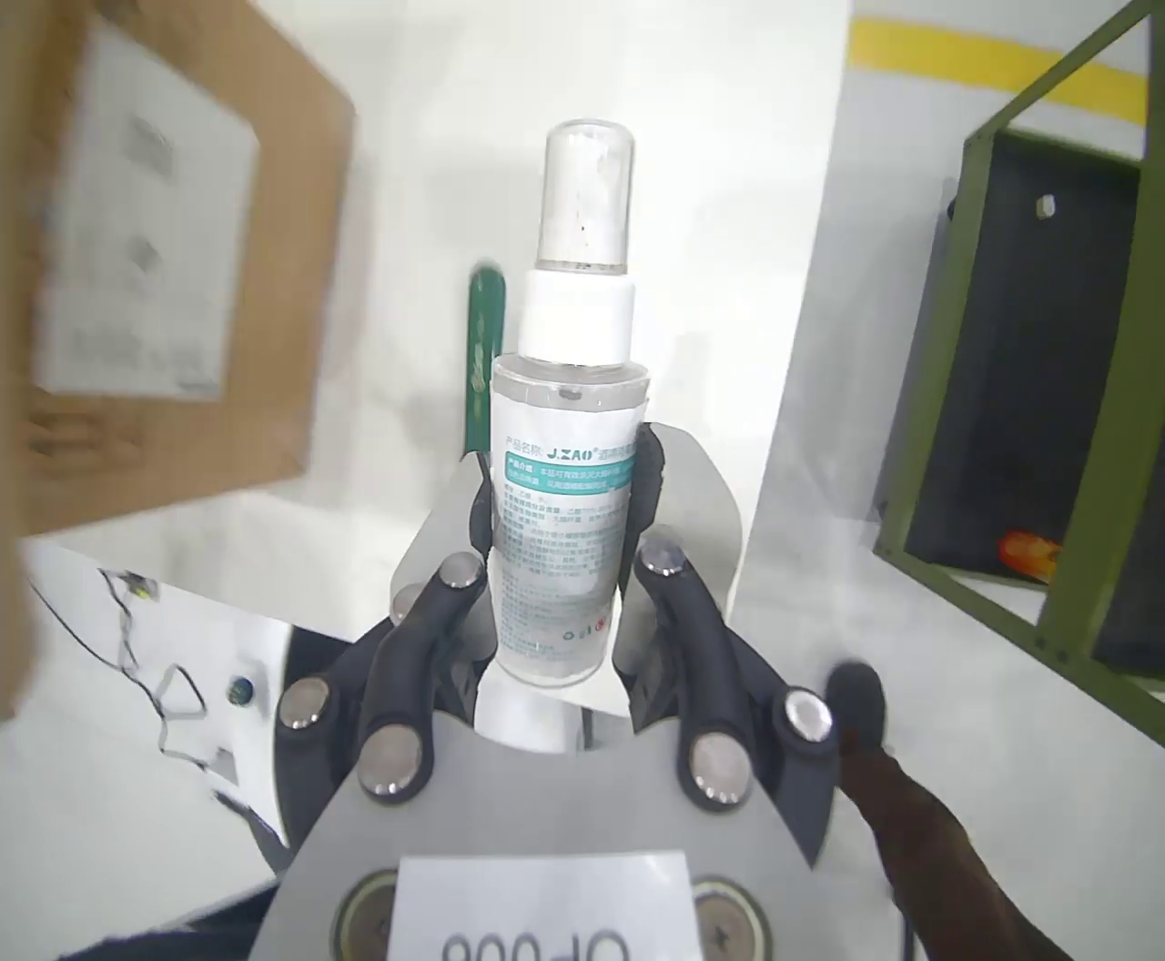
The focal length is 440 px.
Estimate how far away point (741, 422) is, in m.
0.233
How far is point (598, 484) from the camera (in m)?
0.107
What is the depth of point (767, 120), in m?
0.213
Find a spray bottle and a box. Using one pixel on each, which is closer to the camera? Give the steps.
Spray bottle: pixel (572, 395), depth ≈ 9.6 cm
Box: pixel (176, 148), depth ≈ 15.6 cm
Compare the depths: 9.6 < 15.6
Answer: spray bottle
